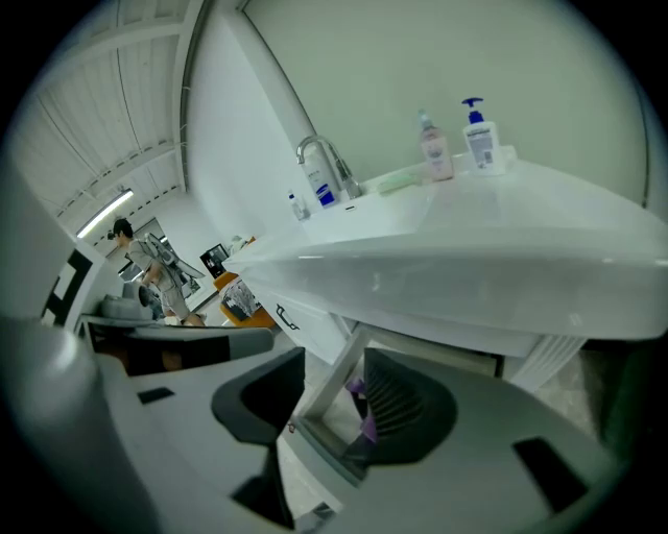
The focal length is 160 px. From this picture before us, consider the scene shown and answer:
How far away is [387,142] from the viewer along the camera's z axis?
1.791 ft

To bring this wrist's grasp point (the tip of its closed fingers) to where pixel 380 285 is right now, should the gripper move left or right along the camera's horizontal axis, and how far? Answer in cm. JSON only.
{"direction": "right", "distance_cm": 3.6}

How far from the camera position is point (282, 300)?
17.40 inches

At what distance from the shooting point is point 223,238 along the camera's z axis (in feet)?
8.654

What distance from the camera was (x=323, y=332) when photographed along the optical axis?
0.386 metres

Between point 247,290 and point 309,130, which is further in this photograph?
point 247,290

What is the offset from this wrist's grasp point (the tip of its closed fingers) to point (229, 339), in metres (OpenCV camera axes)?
(-0.065, -0.005, -0.017)

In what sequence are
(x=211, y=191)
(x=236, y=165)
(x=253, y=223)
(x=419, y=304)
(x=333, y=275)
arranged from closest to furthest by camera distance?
1. (x=419, y=304)
2. (x=333, y=275)
3. (x=236, y=165)
4. (x=253, y=223)
5. (x=211, y=191)

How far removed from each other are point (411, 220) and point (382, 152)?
43.8 centimetres

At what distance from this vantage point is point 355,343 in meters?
0.298

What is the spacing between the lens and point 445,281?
0.227 feet

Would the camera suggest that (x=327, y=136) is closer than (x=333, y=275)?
No

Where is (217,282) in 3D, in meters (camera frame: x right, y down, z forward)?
(-1.782, 0.201, 2.068)

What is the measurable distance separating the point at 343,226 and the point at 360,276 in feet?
1.592

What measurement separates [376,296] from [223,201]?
2.162m

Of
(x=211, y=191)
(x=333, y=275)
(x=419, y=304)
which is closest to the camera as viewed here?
(x=419, y=304)

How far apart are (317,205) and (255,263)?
592mm

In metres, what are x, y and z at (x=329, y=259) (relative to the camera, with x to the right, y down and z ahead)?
(-0.004, -0.007, 0.115)

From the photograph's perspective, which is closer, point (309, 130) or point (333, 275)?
point (333, 275)

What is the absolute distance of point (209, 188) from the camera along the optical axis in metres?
1.674

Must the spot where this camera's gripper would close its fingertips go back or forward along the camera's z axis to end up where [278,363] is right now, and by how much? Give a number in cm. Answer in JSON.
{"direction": "back", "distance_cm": 3.6}

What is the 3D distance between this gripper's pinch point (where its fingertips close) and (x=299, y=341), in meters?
0.779

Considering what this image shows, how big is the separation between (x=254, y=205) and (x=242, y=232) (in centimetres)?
70.7

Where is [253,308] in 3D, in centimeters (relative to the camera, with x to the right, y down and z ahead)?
(-58.9, 28.3, 104.2)

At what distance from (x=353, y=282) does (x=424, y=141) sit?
44.0 cm

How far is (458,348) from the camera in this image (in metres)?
0.186

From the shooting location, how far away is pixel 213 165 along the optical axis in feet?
4.030
